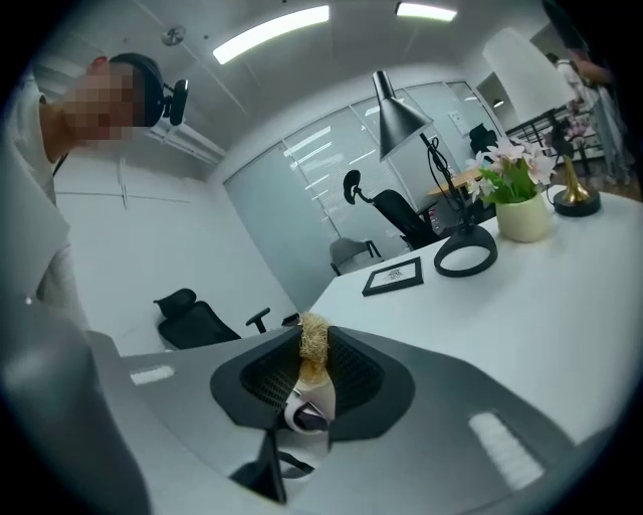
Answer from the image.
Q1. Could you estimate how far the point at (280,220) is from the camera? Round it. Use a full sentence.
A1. The z-distance from the camera to the point at (280,220) is 2.0m.

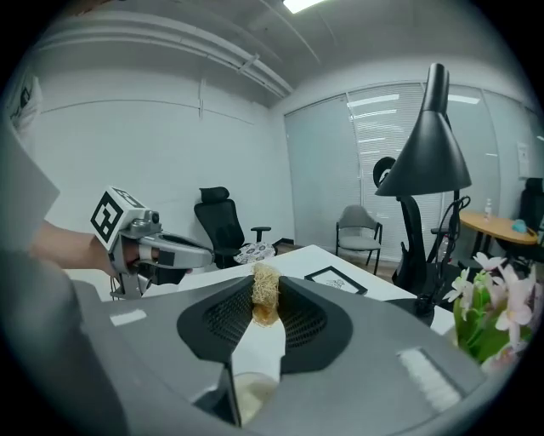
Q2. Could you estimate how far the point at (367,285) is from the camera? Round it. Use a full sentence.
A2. The z-distance from the camera to the point at (367,285) is 0.3m.

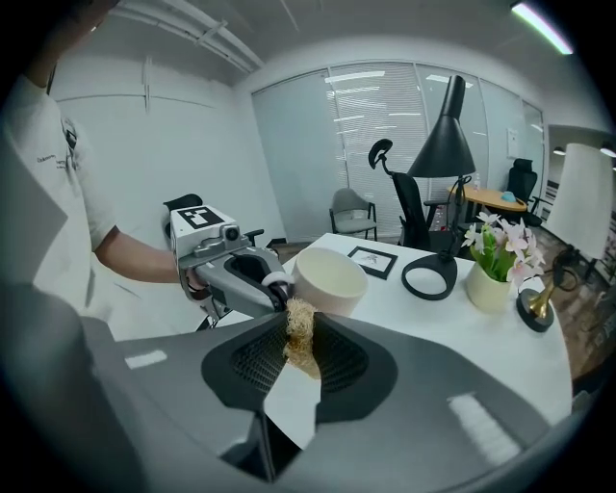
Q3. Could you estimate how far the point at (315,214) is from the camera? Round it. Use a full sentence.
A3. The z-distance from the camera to the point at (315,214) is 2.1m.

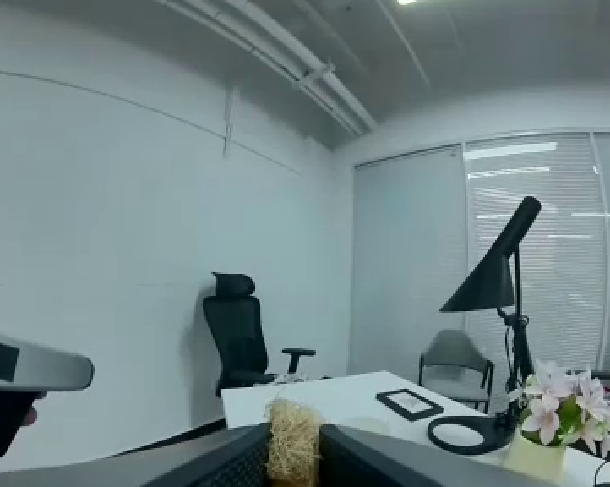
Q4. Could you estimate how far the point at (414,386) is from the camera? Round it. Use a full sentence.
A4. The z-distance from the camera to the point at (414,386) is 0.7m.

